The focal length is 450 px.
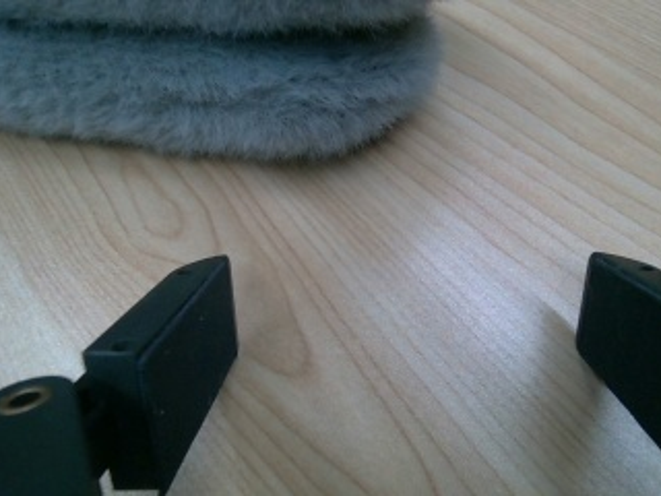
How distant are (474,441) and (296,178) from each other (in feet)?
0.261

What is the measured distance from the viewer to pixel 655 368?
6.5 centimetres

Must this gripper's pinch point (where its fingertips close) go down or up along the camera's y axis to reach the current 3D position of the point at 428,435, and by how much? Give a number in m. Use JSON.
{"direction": "down", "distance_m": 0.032}

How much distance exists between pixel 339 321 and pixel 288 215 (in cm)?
3.3

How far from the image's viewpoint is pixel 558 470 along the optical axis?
0.087 m

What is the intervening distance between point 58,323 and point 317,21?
9.2 centimetres

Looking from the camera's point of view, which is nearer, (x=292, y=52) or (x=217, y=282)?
(x=217, y=282)

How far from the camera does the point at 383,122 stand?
0.119 meters

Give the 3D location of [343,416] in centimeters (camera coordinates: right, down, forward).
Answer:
(0.3, 3.6, 9.5)

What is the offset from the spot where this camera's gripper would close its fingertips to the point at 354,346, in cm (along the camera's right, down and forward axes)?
(-1.3, 1.6, -0.9)

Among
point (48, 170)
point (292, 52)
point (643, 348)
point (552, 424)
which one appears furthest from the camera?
point (48, 170)

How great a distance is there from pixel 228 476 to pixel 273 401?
16 millimetres

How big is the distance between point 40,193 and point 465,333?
0.120 meters

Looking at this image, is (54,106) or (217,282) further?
(54,106)

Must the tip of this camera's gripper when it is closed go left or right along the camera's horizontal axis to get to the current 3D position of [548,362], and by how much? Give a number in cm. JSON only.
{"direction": "right", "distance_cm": 3.1}

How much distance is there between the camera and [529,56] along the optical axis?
0.145 meters

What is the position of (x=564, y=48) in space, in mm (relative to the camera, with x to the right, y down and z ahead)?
(80, -68, 146)

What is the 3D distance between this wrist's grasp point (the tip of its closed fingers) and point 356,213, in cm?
2.1

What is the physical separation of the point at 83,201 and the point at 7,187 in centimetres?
2.3

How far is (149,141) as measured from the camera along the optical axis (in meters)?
0.129

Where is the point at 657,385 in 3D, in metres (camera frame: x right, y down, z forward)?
(0.050, 0.021, 0.065)

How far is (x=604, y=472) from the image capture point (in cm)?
8.6

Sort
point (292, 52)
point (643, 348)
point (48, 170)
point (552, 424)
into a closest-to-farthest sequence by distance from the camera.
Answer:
point (643, 348), point (552, 424), point (292, 52), point (48, 170)

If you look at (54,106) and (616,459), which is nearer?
(616,459)

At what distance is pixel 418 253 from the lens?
11.2 centimetres

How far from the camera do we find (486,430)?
0.091 metres

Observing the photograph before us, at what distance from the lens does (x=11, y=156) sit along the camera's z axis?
138mm
